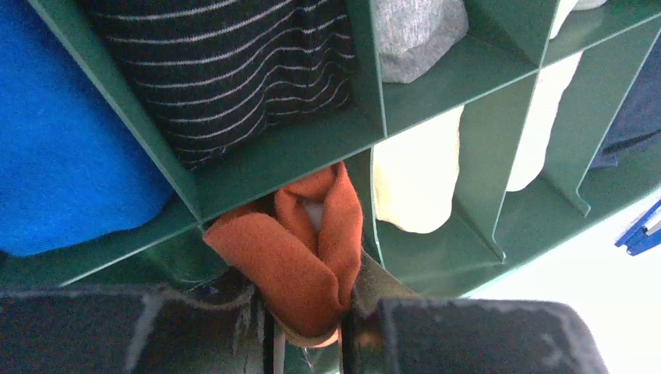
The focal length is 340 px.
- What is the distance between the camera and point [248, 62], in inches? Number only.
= 3.2
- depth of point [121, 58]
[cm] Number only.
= 7.4
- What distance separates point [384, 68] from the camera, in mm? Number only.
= 113
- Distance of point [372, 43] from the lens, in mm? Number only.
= 85
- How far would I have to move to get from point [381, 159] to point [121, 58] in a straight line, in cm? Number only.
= 10.5
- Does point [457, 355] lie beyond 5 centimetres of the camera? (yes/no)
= no
